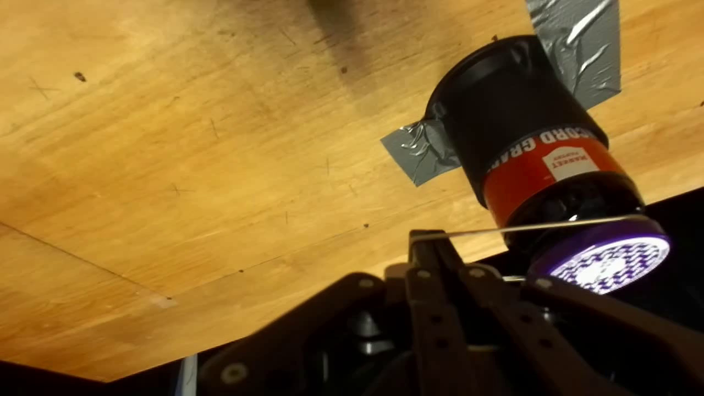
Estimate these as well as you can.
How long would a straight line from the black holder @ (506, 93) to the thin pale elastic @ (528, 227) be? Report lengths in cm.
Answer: 9
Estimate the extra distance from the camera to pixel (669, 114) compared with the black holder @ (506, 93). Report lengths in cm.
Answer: 9
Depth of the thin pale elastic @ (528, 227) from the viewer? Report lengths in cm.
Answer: 20
